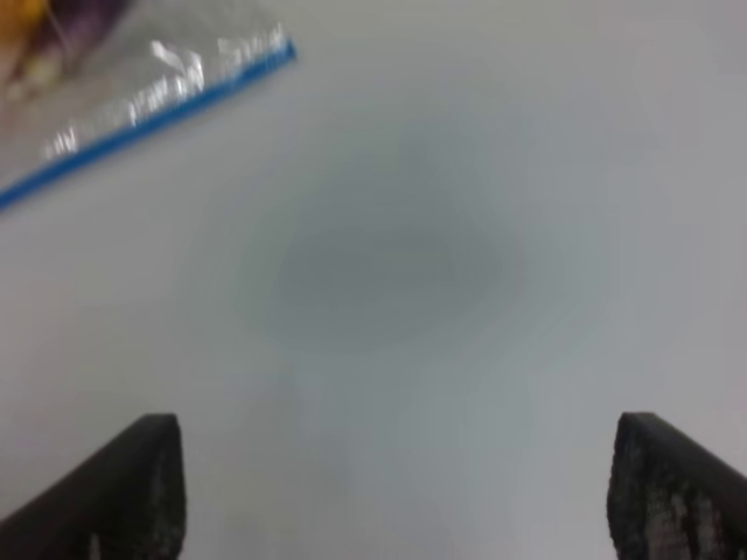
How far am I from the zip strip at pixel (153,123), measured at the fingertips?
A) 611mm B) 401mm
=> B
